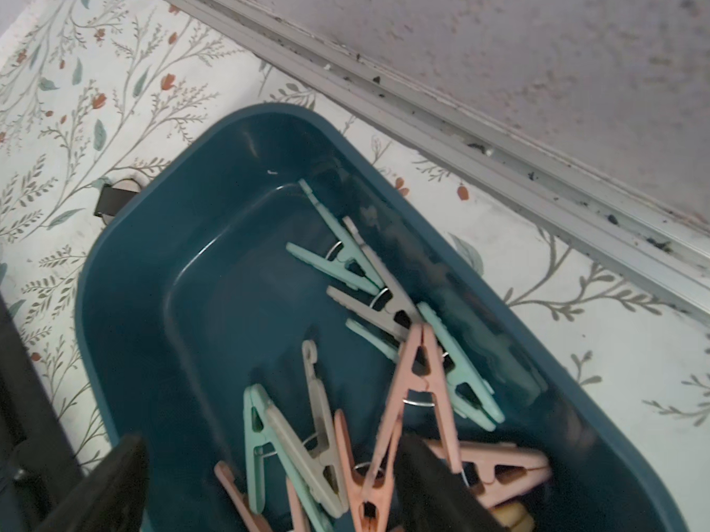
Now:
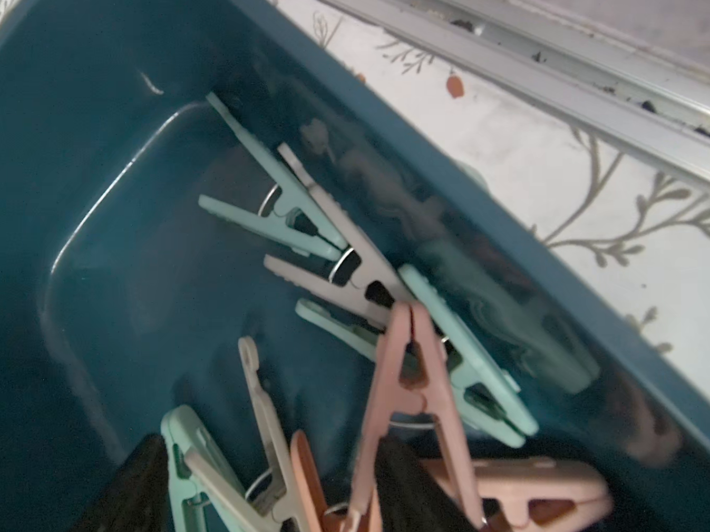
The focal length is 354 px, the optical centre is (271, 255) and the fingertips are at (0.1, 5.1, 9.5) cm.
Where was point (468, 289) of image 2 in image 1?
[462, 321]
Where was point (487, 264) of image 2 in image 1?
[474, 307]
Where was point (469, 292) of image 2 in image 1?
[463, 323]
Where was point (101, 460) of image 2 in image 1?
[197, 416]
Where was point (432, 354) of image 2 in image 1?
[434, 355]
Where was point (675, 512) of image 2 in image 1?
[591, 482]
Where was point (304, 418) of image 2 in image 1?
[343, 401]
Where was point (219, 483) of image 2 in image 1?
[282, 435]
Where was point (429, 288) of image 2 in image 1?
[436, 318]
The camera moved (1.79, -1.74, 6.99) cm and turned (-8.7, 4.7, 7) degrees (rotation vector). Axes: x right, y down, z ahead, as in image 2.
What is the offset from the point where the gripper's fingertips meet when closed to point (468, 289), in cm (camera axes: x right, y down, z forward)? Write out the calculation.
Match in image 1: (462, 321)
Lens distortion: small, but non-square pixels can throw off triangulation
Depth ~ 10.0 cm
Right of the camera = (x - centre x) * depth / focal length = (468 - 271) * 10.0 / 354 = 5.6 cm
Down from the camera = (y - centre y) * depth / focal length = (289 - 255) * 10.0 / 354 = 1.0 cm
From the fingertips = (right, down, depth) - fingertips = (5.6, 1.0, 10.0) - (0.1, 5.1, 9.5) = (5.5, -4.1, 0.5) cm
If I closed now, would that point be between the fingertips? no
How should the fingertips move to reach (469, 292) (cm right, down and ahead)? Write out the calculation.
Match in image 1: (463, 323)
Lens distortion: small, but non-square pixels can throw off triangulation
Depth ~ 10.1 cm
Right of the camera = (x - centre x) * depth / focal length = (469 - 271) * 10.1 / 354 = 5.6 cm
Down from the camera = (y - centre y) * depth / focal length = (292 - 255) * 10.1 / 354 = 1.1 cm
From the fingertips = (right, down, depth) - fingertips = (5.6, 1.1, 10.1) - (0.1, 5.1, 9.5) = (5.5, -4.0, 0.6) cm
If I closed now, would that point be between the fingertips? no
